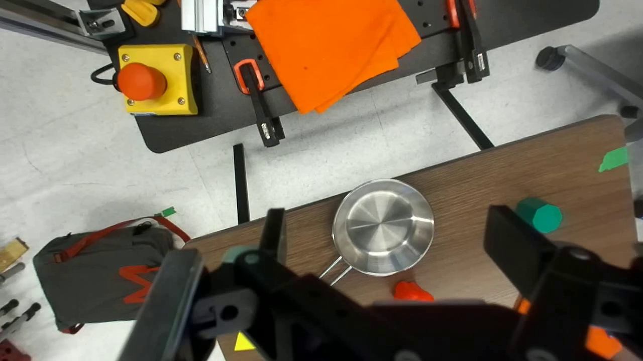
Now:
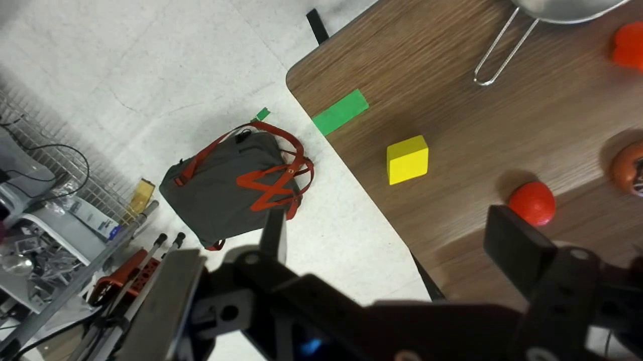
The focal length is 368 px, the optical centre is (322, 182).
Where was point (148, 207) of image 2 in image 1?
[11, 269]
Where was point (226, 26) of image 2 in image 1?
hidden
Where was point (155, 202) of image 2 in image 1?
[21, 265]
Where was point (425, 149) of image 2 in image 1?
hidden
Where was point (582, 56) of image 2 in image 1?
[378, 291]
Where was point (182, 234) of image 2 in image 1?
[37, 305]
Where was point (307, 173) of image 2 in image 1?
hidden
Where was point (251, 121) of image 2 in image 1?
[155, 215]
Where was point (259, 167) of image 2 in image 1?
[146, 262]
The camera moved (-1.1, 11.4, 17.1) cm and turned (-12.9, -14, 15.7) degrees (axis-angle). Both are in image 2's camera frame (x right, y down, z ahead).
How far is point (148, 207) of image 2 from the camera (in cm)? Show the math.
Match in image 1: (11, 269)
Lens distortion: small
Corrected for the turn = (11, 269) rotated by (12.9, 14, -15.7) degrees = (167, 234)
Shift in y = 234 - 207 = 27 px
Pixels from centre = 234 - 182 = 52 px
Depth = (focal length * move down - pixels from centre * move ahead) / shift = (368 * 11.4 - 52 * 17.1) / 27 = (4195.2 - 889.2) / 27 = 3306 / 27 = 122.4 cm
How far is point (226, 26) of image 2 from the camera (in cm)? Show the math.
Match in image 1: hidden, so can't triangulate
Estimated depth ≈ 102.1 cm
